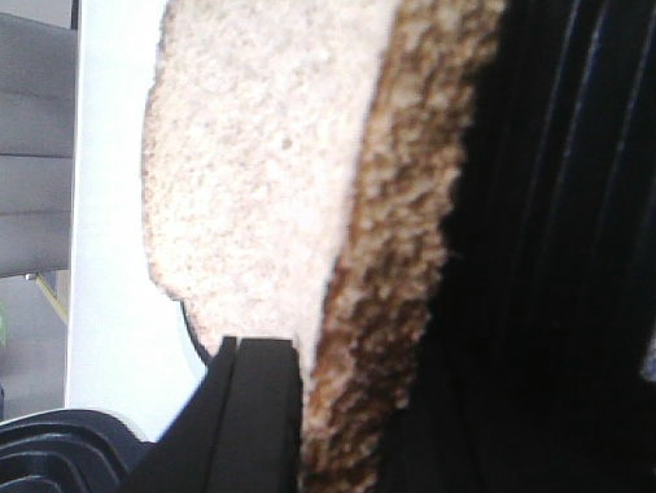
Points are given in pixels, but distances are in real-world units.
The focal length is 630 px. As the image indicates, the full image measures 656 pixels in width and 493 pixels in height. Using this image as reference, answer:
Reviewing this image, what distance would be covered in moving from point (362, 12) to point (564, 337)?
0.196ft

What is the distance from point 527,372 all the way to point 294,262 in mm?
47

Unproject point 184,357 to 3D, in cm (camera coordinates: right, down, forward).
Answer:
(-7.7, 5.9, 34.4)

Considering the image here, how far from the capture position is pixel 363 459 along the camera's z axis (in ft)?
0.302

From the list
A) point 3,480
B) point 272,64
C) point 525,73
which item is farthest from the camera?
point 3,480

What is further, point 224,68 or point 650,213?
point 224,68

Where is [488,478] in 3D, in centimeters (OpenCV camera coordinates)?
(1.9, 2.8, 7.7)

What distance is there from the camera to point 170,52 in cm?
17.1

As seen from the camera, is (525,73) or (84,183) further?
(84,183)

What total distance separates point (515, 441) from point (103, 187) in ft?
1.306

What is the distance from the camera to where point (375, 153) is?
7.7 cm

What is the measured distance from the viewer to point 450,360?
0.105m

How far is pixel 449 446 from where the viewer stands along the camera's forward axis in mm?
86

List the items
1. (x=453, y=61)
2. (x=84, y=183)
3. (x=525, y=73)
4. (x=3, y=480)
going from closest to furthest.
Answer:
1. (x=453, y=61)
2. (x=525, y=73)
3. (x=3, y=480)
4. (x=84, y=183)

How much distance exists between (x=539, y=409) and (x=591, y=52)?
58 millimetres

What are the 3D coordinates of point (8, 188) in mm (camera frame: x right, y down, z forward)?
(-604, -110, 1226)

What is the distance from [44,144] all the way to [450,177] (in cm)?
133.4

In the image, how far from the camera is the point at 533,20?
10.0cm

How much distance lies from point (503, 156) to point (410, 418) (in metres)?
0.047

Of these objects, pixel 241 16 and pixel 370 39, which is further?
pixel 241 16

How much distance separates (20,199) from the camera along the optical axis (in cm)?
122.9

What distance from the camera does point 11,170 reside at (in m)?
1.236

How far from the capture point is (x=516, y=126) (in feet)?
0.344
